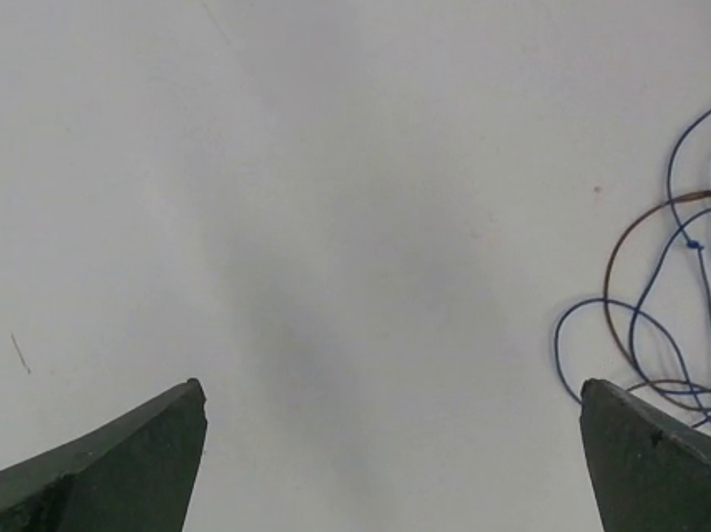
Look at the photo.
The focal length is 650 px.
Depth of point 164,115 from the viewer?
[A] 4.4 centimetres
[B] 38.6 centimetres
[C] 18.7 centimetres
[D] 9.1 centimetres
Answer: [B] 38.6 centimetres
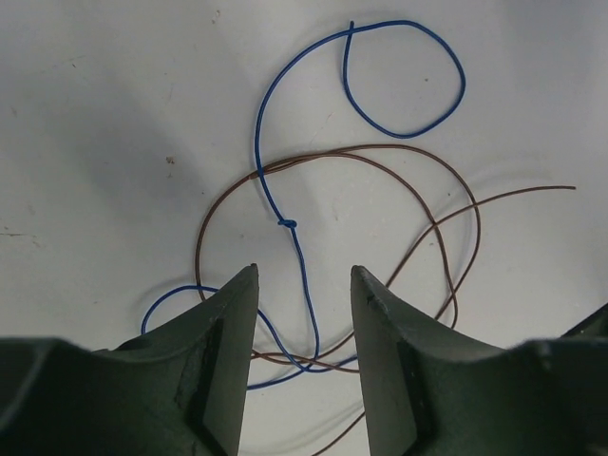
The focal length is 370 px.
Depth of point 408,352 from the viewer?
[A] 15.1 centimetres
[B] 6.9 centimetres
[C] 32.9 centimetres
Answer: [B] 6.9 centimetres
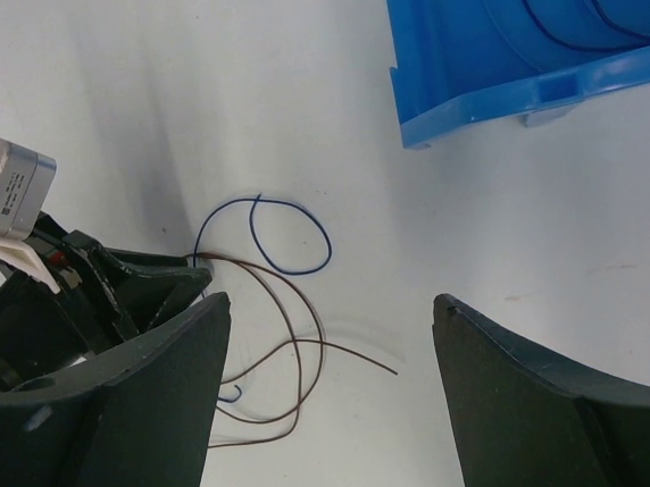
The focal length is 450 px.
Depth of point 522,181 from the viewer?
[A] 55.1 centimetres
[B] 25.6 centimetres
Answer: [B] 25.6 centimetres
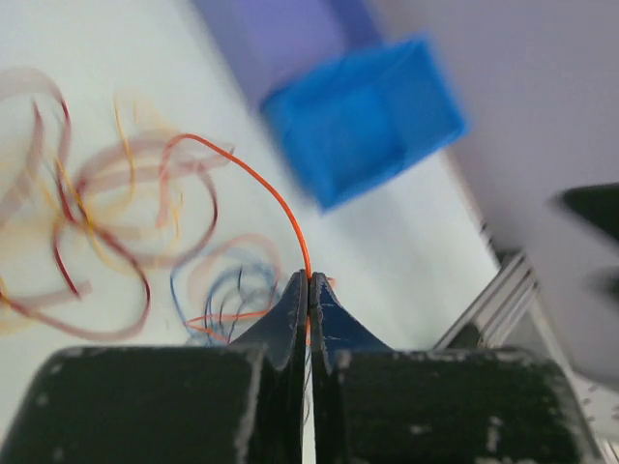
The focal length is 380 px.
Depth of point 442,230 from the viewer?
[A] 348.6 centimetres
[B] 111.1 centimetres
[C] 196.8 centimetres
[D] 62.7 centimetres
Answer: [D] 62.7 centimetres
